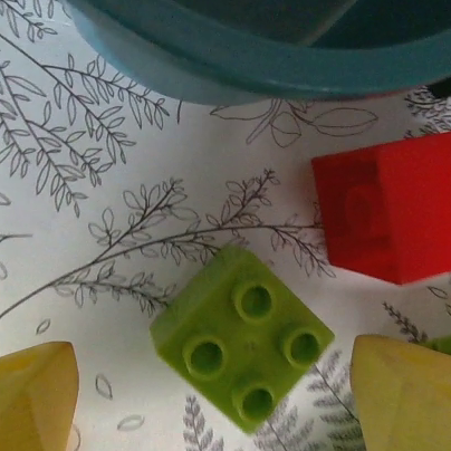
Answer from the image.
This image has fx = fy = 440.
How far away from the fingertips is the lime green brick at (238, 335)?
The gap is 0.7 centimeters.
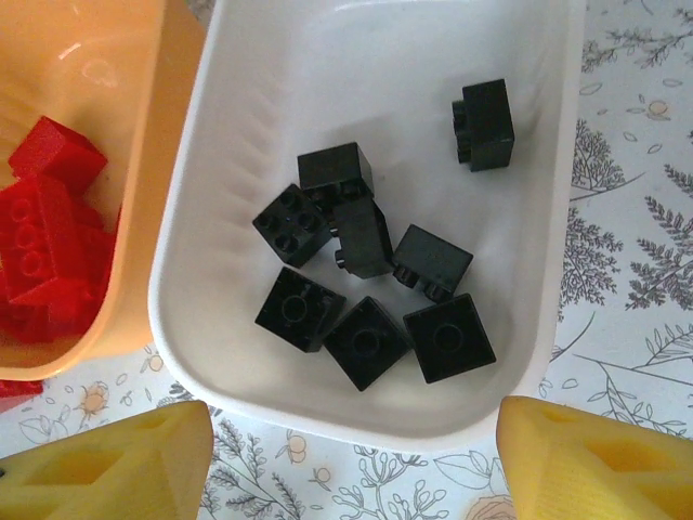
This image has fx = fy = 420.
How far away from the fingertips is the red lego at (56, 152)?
The gap is 26.2 centimeters.
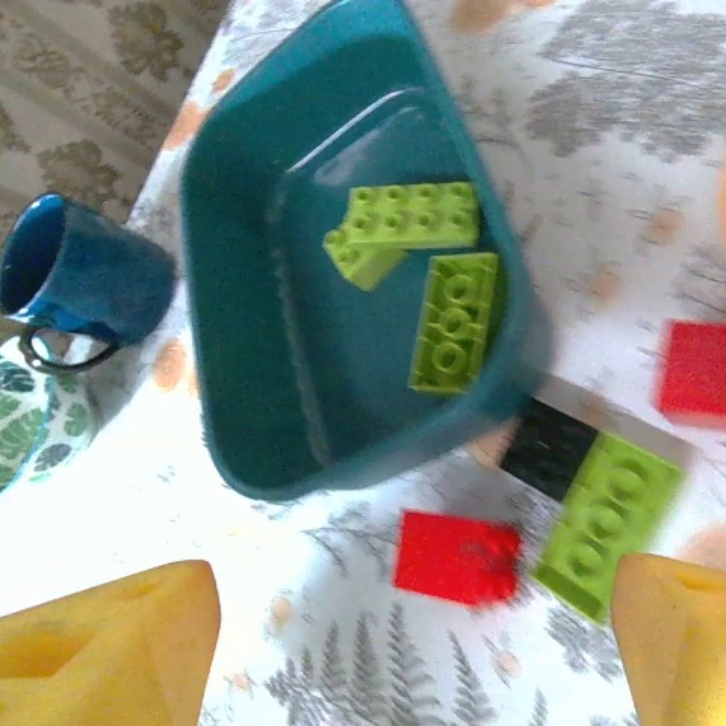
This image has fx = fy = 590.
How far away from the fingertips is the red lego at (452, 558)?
The gap is 14.0 centimeters.
